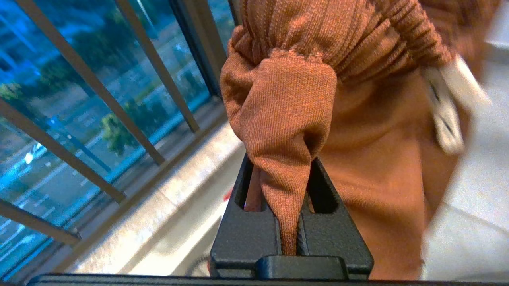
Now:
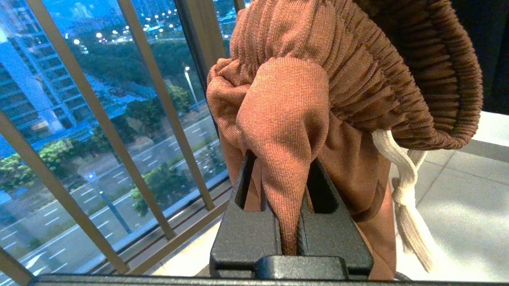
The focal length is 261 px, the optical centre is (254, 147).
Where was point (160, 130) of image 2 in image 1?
[126, 55]
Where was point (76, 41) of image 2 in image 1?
out of view
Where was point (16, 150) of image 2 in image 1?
out of view
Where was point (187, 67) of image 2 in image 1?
out of view
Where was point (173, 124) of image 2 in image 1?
[142, 44]
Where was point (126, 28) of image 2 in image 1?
out of view
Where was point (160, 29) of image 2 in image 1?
out of view
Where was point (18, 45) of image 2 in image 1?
out of view
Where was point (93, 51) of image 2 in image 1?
out of view
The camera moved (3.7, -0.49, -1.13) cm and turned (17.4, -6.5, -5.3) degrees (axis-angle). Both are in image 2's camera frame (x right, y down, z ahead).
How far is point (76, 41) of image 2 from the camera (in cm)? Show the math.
Match in image 1: out of view, so can't triangulate
Depth by eye ≈ 49.5 cm
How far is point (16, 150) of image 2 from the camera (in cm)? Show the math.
Match in image 1: out of view, so can't triangulate
Depth by eye ≈ 47.3 cm
